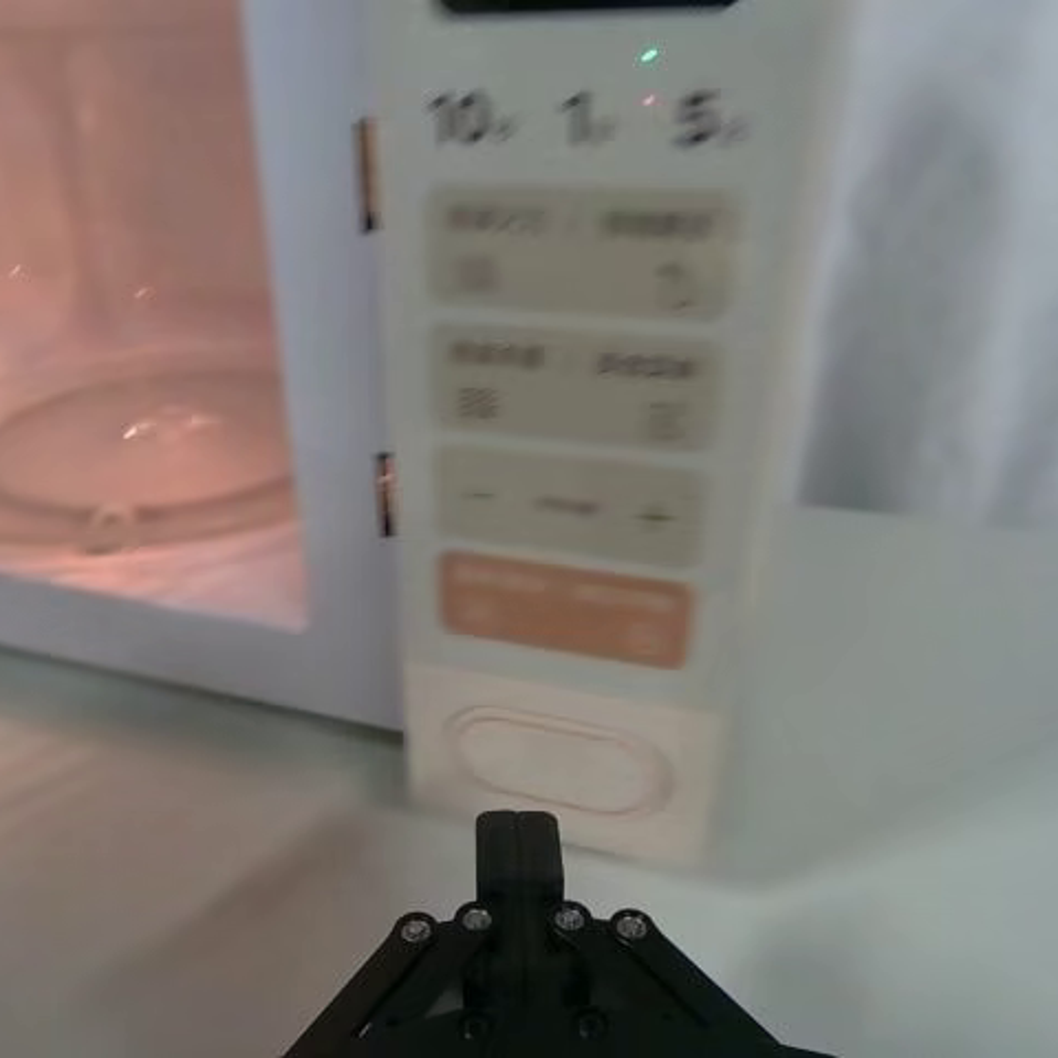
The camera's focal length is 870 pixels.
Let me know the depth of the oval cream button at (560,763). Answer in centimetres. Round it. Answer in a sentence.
From where the picture was taken, the oval cream button at (560,763) is about 22 cm away.

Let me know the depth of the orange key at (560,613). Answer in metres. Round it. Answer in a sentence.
The orange key at (560,613) has a depth from the camera of 0.20 m.

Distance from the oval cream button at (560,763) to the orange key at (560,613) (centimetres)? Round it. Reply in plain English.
Straight-line distance, the orange key at (560,613) to the oval cream button at (560,763): 4 cm.

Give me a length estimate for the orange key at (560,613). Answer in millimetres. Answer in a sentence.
Based on the photo, the length of the orange key at (560,613) is estimated at 57 mm.

